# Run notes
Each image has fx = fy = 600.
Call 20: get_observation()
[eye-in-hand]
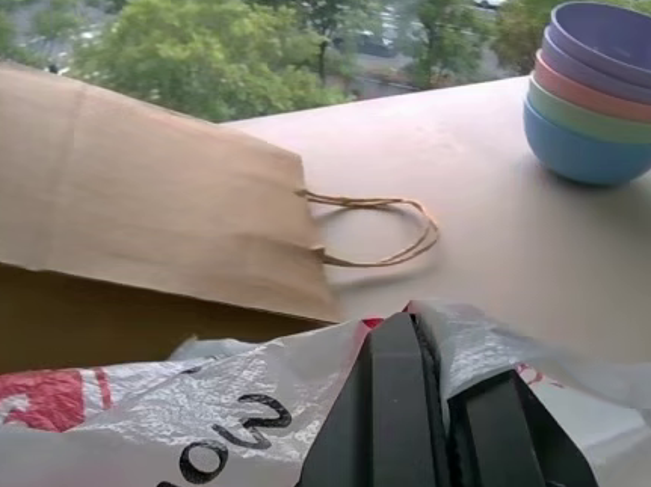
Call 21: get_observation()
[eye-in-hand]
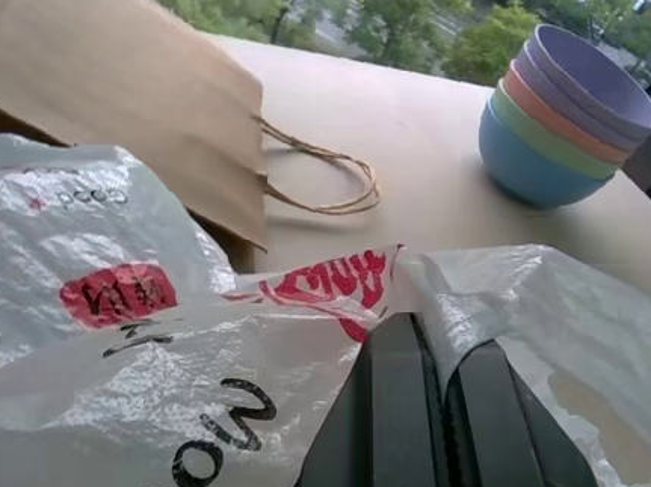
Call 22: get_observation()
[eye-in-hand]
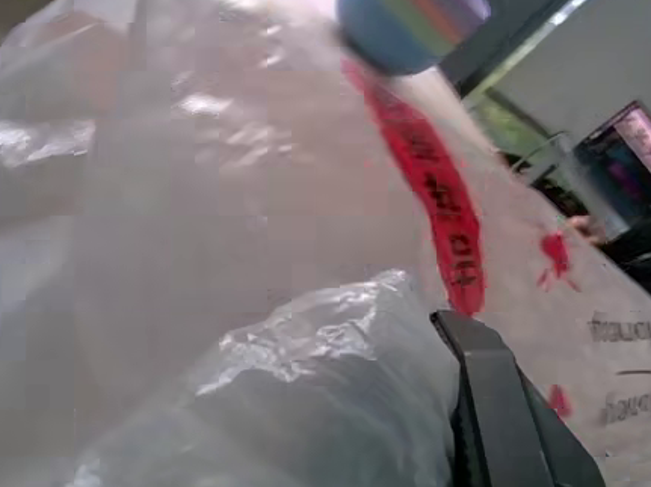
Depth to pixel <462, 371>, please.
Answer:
About 2.9 inches
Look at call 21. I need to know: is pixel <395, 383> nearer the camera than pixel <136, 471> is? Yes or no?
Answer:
Yes
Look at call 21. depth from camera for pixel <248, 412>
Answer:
About 4.2 inches
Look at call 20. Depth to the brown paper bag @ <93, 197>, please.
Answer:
About 11.0 inches
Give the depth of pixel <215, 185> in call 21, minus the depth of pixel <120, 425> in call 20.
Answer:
8.6 inches
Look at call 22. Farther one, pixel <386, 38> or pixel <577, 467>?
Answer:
Pixel <386, 38>
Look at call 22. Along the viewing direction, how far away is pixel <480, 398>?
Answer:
About 2.7 inches
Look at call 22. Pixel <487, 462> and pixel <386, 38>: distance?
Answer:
About 23.6 inches
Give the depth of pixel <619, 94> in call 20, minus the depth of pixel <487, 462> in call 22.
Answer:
14.3 inches
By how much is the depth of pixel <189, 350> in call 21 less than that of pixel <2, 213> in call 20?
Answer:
5.2 inches
